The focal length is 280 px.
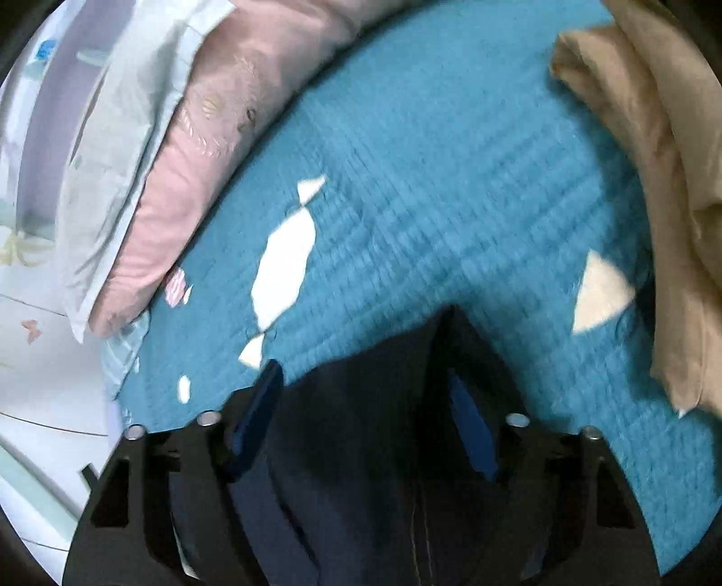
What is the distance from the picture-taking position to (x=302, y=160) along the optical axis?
8.93 inches

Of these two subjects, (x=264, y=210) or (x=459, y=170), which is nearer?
(x=459, y=170)

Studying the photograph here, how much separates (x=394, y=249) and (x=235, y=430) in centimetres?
11.6

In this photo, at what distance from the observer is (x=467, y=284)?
0.394ft

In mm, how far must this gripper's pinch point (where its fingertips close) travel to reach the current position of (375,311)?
34

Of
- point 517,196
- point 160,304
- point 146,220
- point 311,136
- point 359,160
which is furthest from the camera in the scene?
point 160,304

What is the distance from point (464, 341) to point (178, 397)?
33.7cm

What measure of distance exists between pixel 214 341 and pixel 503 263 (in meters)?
0.25

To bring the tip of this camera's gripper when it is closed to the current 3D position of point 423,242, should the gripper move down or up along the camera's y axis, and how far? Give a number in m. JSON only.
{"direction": "up", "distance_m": 0.063}

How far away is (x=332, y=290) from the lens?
168mm

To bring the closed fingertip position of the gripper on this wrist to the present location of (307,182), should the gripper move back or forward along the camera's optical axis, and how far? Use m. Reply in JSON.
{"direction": "forward", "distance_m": 0.084}

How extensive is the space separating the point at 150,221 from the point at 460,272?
1.324ft

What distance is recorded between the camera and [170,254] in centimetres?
35.3

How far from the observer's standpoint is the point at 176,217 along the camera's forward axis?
12.30 inches

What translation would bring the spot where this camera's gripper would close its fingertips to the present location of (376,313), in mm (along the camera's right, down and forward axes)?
(7, -27, 17)

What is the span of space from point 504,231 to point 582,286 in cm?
4.5

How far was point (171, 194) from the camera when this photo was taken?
0.29m

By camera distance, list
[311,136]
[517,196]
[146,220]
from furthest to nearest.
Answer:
[146,220]
[311,136]
[517,196]

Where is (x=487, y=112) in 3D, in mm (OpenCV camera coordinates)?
(77, -111, 130)

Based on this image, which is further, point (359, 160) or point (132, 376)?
point (132, 376)

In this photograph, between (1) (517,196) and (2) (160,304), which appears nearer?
(1) (517,196)

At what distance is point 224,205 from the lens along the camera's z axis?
1.029ft

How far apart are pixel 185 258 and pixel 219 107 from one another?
230mm

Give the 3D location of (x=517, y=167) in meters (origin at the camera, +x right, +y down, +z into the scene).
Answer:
(0.080, -0.065, 0.115)

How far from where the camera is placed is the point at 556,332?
95 millimetres

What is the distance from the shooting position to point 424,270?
0.445 ft

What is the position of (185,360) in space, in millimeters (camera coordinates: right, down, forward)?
(-211, 79, 283)
